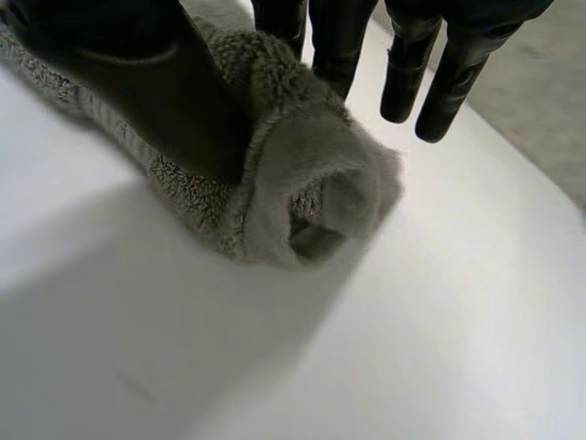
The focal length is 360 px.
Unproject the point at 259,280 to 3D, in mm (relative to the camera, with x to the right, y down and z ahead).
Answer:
(-21, 44, 246)

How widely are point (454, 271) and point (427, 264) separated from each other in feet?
0.109

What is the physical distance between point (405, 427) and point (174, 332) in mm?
166

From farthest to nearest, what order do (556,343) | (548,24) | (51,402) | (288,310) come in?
(548,24) > (556,343) > (288,310) > (51,402)

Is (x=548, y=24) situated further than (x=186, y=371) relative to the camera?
Yes

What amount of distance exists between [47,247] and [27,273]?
1.7cm

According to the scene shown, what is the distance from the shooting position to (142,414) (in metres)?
0.185

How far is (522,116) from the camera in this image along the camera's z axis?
568mm

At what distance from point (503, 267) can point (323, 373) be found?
0.818ft

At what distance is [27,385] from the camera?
0.172m

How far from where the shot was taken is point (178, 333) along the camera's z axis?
0.691 feet

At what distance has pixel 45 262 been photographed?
199mm

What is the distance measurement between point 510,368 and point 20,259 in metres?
0.368

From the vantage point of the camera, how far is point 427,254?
33.5 centimetres

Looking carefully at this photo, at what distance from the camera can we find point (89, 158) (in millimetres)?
235

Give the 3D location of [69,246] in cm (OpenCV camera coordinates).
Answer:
(-12.7, 1.7, 20.6)

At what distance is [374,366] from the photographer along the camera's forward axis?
254 mm

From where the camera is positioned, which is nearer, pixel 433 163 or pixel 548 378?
pixel 548 378

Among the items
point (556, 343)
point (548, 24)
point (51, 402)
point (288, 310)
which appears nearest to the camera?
point (51, 402)

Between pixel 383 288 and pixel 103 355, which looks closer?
pixel 103 355

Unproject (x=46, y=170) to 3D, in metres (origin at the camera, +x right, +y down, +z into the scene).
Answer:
(-0.150, -0.029, 0.220)

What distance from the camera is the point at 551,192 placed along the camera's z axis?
551 millimetres

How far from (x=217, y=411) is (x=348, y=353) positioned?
0.318 feet
